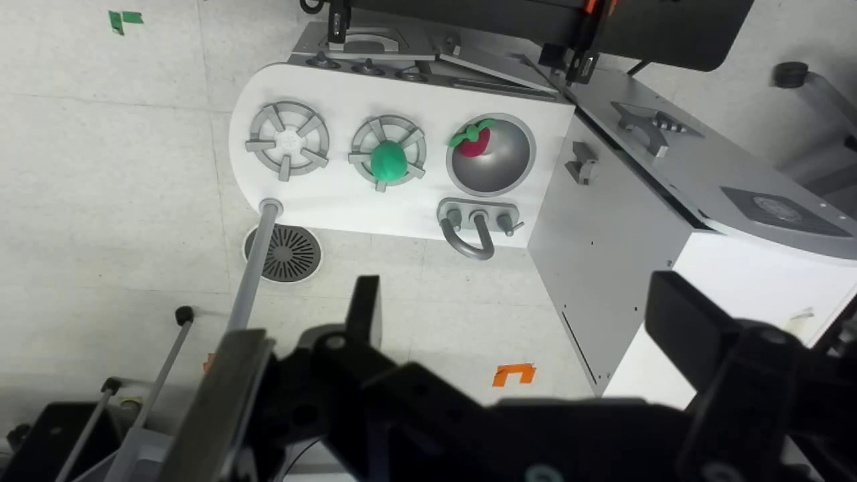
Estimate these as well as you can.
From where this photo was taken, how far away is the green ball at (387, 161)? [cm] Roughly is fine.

82

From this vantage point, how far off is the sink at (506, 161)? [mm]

910

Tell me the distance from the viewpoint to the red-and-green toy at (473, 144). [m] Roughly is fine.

0.88

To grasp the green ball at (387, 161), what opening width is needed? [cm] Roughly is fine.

6

